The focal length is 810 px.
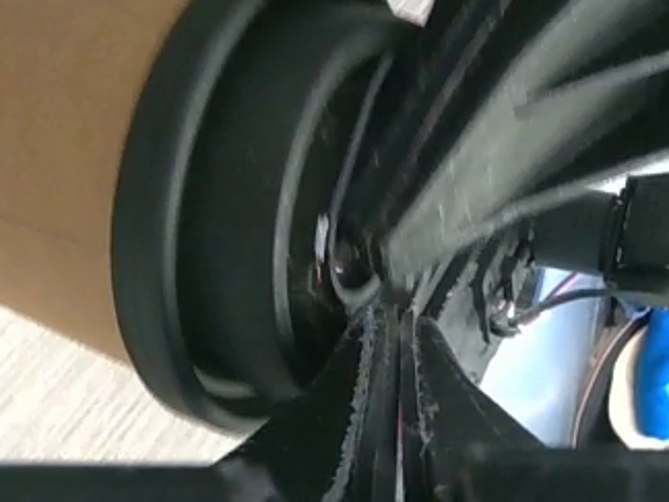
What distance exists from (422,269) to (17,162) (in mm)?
68

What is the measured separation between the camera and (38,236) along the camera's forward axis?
0.436ft

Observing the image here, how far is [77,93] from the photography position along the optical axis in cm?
12.6

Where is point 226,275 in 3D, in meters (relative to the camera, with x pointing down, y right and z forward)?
(0.004, -0.016, 0.121)

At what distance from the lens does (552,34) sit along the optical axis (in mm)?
120

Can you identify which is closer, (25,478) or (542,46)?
(25,478)

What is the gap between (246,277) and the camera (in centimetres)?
12.0

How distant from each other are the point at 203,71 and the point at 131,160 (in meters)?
0.016

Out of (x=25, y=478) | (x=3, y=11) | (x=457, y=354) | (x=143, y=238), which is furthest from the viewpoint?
(x=457, y=354)

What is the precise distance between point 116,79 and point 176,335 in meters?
0.039

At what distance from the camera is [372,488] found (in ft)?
0.250

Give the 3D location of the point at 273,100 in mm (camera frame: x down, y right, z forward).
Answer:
(-22, -9, 118)

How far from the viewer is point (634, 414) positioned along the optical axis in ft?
3.157

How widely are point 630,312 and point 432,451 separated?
3.093 feet

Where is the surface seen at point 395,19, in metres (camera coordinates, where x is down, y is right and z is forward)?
(-0.039, 0.010, 0.136)

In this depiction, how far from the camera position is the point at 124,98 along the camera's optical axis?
0.119 meters

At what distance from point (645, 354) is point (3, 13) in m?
0.937

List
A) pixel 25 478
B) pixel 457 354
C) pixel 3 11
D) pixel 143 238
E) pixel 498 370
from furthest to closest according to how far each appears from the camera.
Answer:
pixel 498 370
pixel 457 354
pixel 3 11
pixel 143 238
pixel 25 478

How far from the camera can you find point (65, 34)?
13.4 cm

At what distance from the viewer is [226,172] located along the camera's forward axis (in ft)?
0.387

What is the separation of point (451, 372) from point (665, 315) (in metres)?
0.943

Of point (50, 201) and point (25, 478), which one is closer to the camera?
point (25, 478)

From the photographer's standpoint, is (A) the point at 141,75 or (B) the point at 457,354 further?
(B) the point at 457,354
